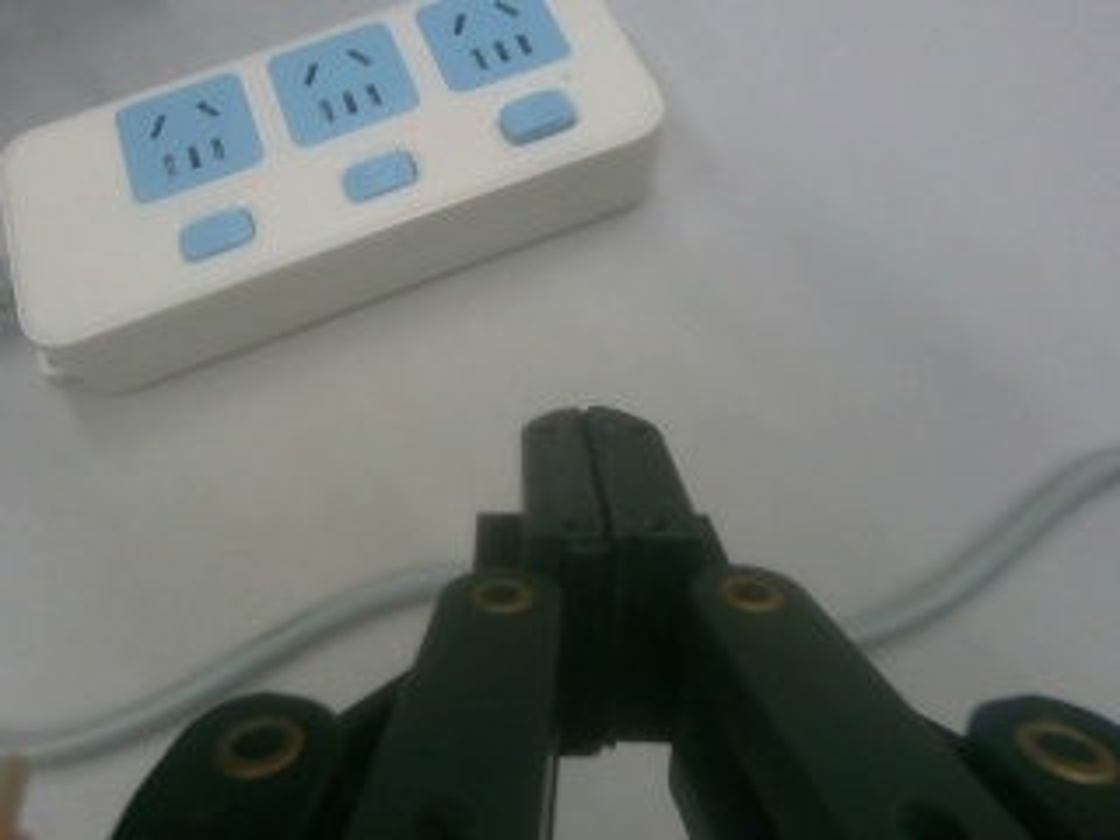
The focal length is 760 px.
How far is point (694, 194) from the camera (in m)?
0.21
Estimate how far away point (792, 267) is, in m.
0.20
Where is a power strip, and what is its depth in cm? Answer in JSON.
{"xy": [264, 194], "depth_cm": 18.6}
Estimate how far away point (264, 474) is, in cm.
19.1
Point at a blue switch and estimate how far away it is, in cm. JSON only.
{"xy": [537, 117], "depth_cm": 18.7}
